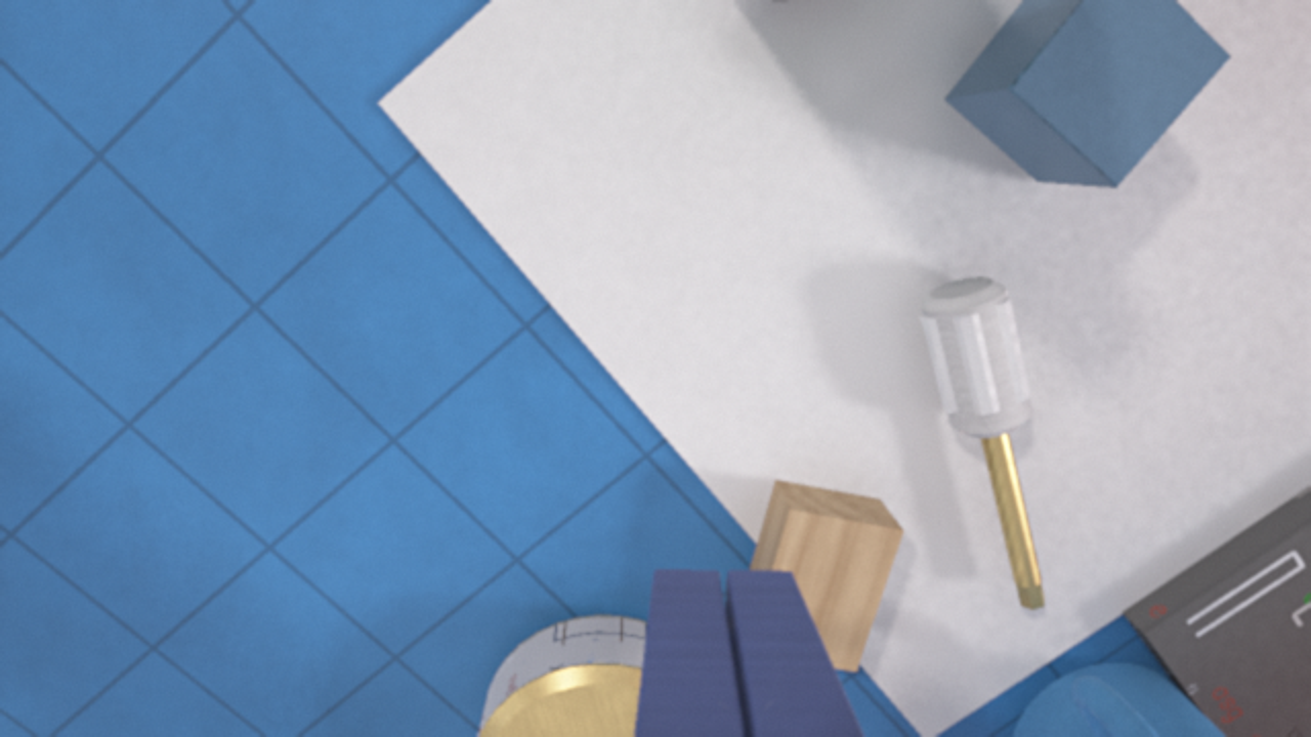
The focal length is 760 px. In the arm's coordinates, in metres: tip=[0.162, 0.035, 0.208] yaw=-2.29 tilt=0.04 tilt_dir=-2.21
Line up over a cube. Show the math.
Cube: at (1086, 84)
Going straight down, the gripper lands at: (661, 352)
Offset right in the picture: about 0.104 m
Offset up in the picture: about 0.079 m
Picture right, in the arm's axes = (cos(yaw), sin(yaw)) = (cos(-2.29), sin(-2.29)) = (-0.659, -0.752)
Picture up, in the arm's axes = (-sin(yaw), cos(yaw)) = (0.752, -0.659)
Move = offset right * picture right + offset up * picture up = 0.104 * (-0.659, -0.752) + 0.079 * (0.752, -0.659) = (-0.009, -0.130) m
New position = tip + move = (0.162, 0.035) + (-0.009, -0.130) = (0.153, -0.095) m
Distance to move = sqrt((-0.009)^2 + (-0.130)^2) = 0.130 m
Lined up before the move (within 0.02 m)? 0.130 >= 0.02, so no
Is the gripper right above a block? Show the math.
Block: at (832, 559)
Going straight down, the gripper lands at: (661, 352)
Offset right in the picture: about 0.054 m
Offset up in the picture: about -0.063 m
Picture right, in the arm's axes = (cos(yaw), sin(yaw)) = (cos(-2.29), sin(-2.29)) = (-0.659, -0.752)
Picture up, in the arm's axes = (-sin(yaw), cos(yaw)) = (0.752, -0.659)
Move = offset right * picture right + offset up * picture up = 0.054 * (-0.659, -0.752) + (-0.063) * (0.752, -0.659) = (-0.083, 0.001) m
New position = tip + move = (0.162, 0.035) + (-0.083, 0.001) = (0.079, 0.036) m
Distance to move = sqrt((-0.083)^2 + 0.001^2) = 0.083 m
Lined up (within 0.02 m)? 0.083 >= 0.02, so no
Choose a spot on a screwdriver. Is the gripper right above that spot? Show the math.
Screwdriver: at (986, 400)
Going straight down, the gripper lands at: (661, 352)
Offset right in the picture: about 0.096 m
Offset up in the picture: about -0.009 m
Picture right, in the arm's axes = (cos(yaw), sin(yaw)) = (cos(-2.29), sin(-2.29)) = (-0.659, -0.752)
Picture up, in the arm's axes = (-sin(yaw), cos(yaw)) = (0.752, -0.659)
Move = offset right * picture right + offset up * picture up = 0.096 * (-0.659, -0.752) + (-0.009) * (0.752, -0.659) = (-0.070, -0.066) m
New position = tip + move = (0.162, 0.035) + (-0.070, -0.066) = (0.092, -0.031) m
Distance to move = sqrt((-0.070)^2 + (-0.066)^2) = 0.096 m
Lined up (within 0.02 m)? 0.096 >= 0.02, so no
